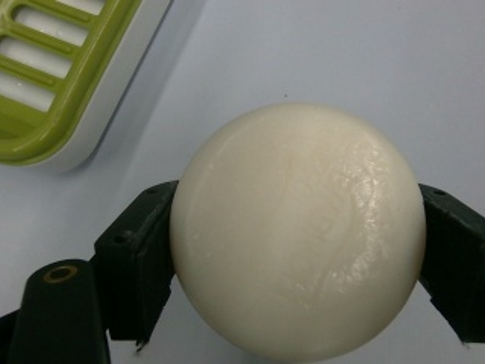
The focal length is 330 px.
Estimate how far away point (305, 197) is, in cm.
7.5
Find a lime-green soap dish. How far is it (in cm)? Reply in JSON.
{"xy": [40, 56], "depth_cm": 15.6}
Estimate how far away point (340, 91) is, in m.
0.163
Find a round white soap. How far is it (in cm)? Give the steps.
Position in the image: (299, 216)
Edge pixels: (172, 232), (425, 232)
Apparent size = 425 - 172 = 253 px
Physical size ~ 6.1 cm
Depth = focal length * physical size / apparent size = 330 * 6.1 / 253 = 8.0 cm
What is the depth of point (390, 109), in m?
0.161
